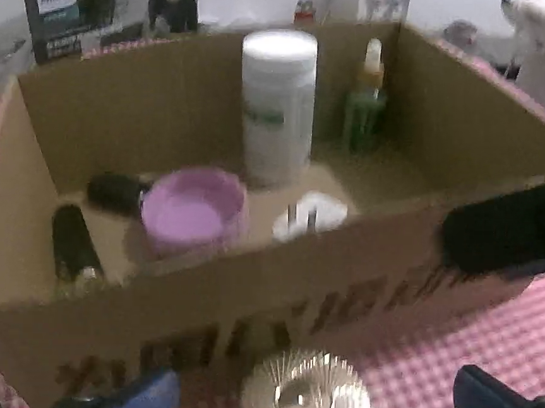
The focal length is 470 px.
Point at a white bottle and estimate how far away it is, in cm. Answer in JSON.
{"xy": [279, 106], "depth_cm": 30.9}
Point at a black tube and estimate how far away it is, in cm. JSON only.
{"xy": [76, 248], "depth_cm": 27.3}
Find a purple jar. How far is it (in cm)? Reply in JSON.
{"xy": [194, 216], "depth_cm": 31.7}
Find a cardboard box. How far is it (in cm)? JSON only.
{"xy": [211, 311], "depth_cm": 17.6}
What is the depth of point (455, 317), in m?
0.278
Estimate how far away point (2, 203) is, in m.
0.194
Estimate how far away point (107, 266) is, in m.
0.289
